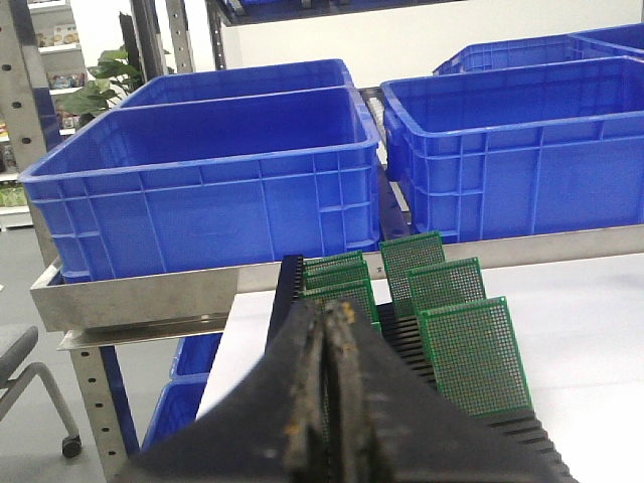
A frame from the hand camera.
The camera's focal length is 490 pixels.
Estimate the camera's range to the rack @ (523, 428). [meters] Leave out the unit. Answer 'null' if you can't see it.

0.321

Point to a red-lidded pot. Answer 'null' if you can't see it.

null

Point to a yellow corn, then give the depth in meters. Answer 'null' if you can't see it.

null

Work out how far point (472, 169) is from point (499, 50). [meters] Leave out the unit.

1.376

